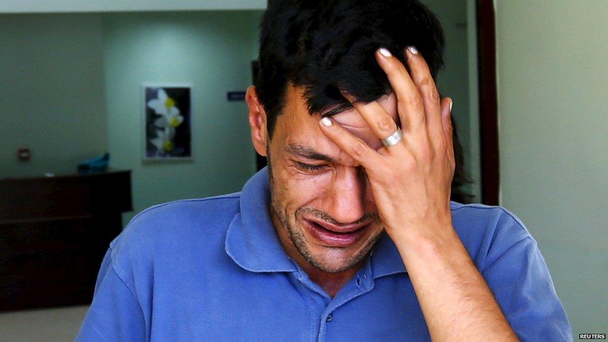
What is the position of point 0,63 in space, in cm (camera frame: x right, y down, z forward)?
(-348, -123, 875)

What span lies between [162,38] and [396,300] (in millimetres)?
9058

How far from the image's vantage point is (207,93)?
33.5ft

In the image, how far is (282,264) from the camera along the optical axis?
1.31 meters

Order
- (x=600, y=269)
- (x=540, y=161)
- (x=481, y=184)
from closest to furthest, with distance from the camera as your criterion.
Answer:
(x=600, y=269)
(x=540, y=161)
(x=481, y=184)

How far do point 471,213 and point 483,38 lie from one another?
2965mm

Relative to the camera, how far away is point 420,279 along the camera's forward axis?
3.70 feet

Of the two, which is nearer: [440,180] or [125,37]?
[440,180]

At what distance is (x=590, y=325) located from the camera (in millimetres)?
3236

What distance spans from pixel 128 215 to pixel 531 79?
732cm

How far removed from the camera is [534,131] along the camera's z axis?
12.2ft

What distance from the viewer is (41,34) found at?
8.83 meters

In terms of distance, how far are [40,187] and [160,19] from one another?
3.60 metres

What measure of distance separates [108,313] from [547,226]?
2.73 m

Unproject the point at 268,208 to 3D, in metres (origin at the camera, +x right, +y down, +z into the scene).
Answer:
(-0.07, 0.07, 1.46)

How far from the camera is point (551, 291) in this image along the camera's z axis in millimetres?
1260

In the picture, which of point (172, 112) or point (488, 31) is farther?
point (172, 112)

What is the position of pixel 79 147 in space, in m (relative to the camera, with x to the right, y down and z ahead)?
(-2.71, -0.29, 9.20)

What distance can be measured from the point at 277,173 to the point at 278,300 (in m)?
0.22

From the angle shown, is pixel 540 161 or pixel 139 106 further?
pixel 139 106

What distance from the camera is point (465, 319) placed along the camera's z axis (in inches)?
42.8

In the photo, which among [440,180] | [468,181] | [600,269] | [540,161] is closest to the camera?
[440,180]

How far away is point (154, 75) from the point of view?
9961 mm
